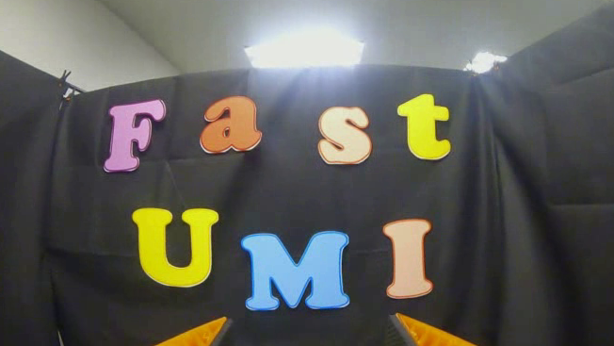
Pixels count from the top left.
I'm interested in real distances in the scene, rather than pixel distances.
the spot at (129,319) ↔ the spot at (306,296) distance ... 663 mm.
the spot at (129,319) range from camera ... 834 mm.
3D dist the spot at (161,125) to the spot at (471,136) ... 1188 mm.
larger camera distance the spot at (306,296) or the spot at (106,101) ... The spot at (106,101).
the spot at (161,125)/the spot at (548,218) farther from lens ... The spot at (161,125).
